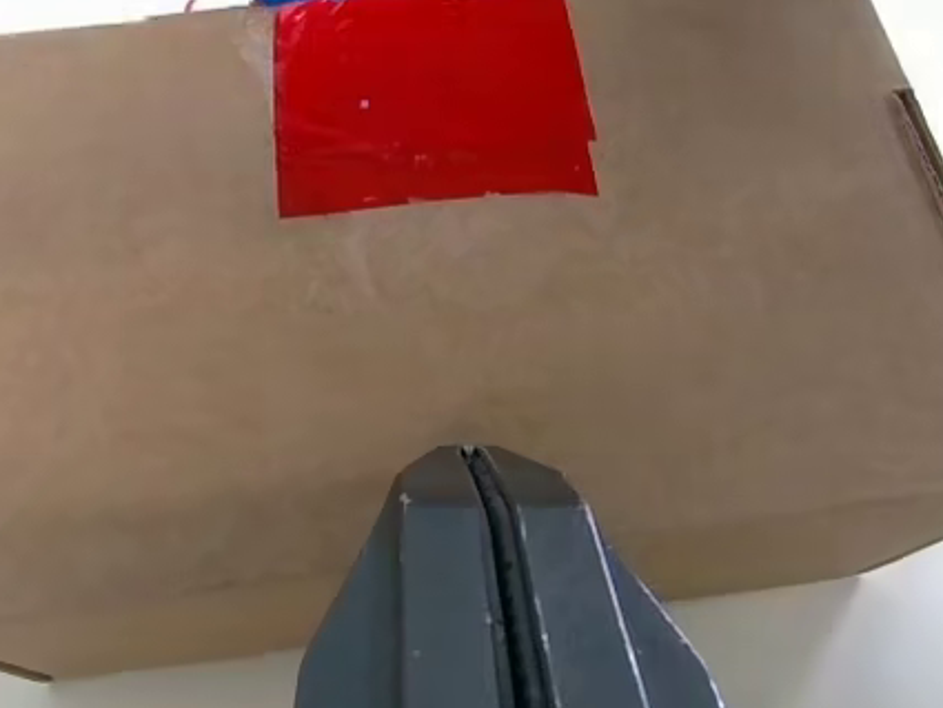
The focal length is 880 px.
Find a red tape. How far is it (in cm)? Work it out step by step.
Position in the image: (413, 96)
Edge pixels: (275, 108), (583, 85)
Size in the image = sqrt((583 - 275)**2 + (108 - 85)**2) = 309 px
Real size ~ 4.2 cm
Distance from the camera = focal length * real size / size in the image = 880 * 4.2 / 309 = 12.0 cm
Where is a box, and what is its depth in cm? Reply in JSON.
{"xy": [176, 365], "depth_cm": 10.9}
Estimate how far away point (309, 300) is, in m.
0.111
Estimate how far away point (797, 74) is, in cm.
12.5
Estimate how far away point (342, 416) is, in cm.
10.3
